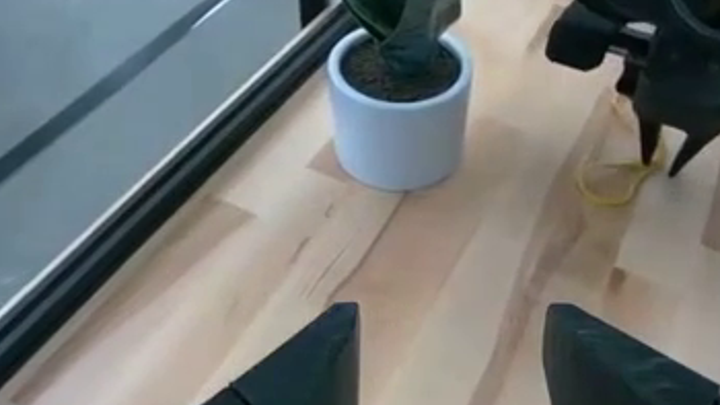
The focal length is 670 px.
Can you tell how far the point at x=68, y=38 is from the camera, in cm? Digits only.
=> 221.4
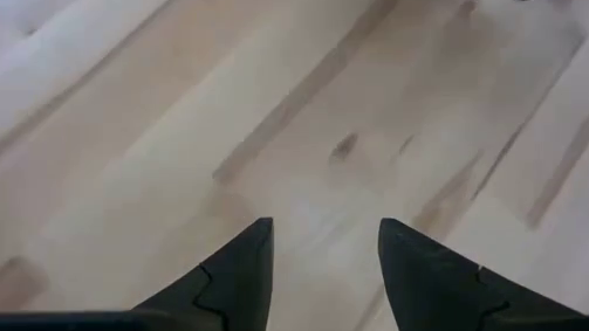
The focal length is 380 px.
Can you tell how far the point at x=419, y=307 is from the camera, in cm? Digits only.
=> 7.9
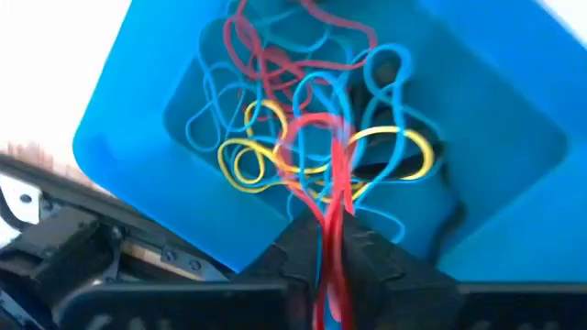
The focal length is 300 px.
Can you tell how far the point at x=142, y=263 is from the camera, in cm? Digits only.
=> 25.1
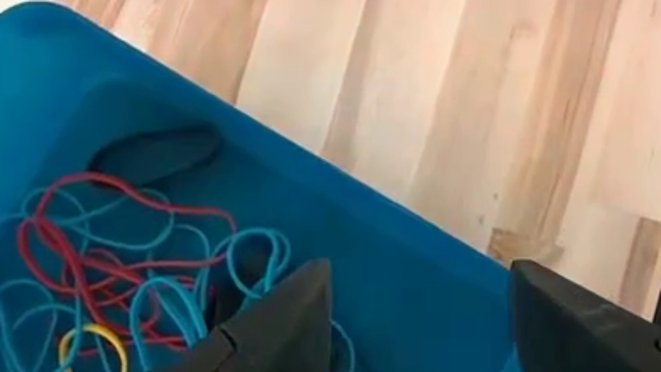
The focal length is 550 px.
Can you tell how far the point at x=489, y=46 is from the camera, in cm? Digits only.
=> 26.1
